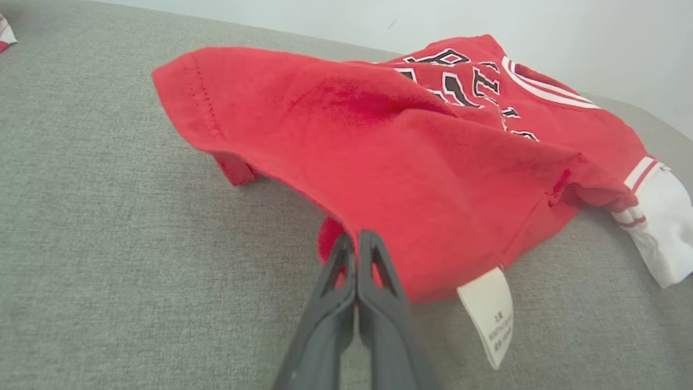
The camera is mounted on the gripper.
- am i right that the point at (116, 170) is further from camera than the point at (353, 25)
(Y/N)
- N
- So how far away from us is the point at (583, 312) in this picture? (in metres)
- 0.197m
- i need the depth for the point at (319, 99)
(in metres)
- 0.170m
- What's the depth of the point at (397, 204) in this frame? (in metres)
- 0.151m
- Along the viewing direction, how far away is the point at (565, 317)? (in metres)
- 0.191m
